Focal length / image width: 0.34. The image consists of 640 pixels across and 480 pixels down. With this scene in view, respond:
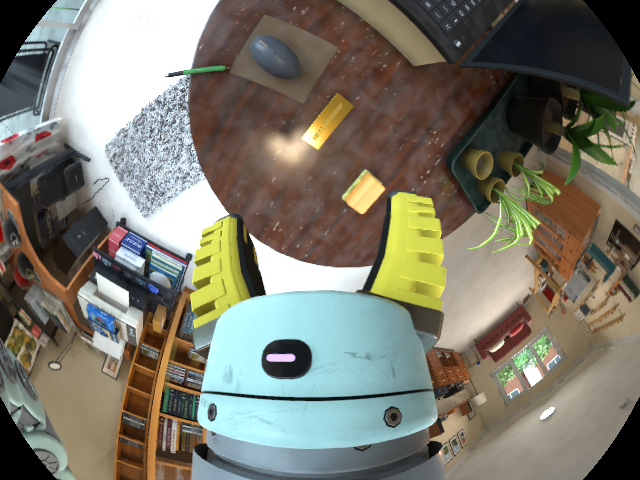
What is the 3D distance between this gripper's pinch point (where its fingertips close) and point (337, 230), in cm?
38.5

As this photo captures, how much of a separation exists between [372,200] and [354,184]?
0.163 feet

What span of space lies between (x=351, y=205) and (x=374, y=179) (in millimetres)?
70

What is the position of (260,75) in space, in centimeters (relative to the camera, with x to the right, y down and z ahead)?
(-10.3, -28.4, 28.4)

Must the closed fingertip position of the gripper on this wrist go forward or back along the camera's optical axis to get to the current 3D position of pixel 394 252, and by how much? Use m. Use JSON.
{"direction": "back", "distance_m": 0.043}

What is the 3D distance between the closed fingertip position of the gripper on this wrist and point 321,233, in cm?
38.0

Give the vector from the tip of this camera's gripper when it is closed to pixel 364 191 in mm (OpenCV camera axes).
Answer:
(90, -90, 289)

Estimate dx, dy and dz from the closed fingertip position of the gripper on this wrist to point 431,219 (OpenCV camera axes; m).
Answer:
(0.051, -0.004, -0.034)

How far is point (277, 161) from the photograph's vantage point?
0.387 m

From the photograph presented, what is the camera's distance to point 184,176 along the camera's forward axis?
101.2 centimetres

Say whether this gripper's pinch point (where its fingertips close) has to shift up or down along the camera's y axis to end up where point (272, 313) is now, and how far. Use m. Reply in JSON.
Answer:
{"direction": "down", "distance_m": 0.020}

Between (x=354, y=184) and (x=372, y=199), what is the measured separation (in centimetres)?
4.8

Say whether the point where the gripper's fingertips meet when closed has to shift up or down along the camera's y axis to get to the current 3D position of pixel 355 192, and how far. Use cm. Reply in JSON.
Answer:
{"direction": "up", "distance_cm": 8.9}

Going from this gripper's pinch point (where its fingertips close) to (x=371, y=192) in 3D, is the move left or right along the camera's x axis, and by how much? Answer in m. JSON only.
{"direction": "right", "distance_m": 0.105}

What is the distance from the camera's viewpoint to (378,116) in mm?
360

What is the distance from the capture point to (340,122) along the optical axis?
13.90 inches

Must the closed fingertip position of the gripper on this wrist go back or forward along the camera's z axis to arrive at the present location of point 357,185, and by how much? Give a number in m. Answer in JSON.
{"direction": "forward", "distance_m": 0.301}

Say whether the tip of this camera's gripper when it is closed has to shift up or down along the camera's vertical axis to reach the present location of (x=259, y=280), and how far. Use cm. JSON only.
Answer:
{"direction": "down", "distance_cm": 2.5}

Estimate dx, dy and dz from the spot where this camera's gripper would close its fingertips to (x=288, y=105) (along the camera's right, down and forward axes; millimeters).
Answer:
(-54, -235, 210)

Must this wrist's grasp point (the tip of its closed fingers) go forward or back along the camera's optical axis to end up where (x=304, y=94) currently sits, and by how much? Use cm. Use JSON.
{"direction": "forward", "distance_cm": 20.0}
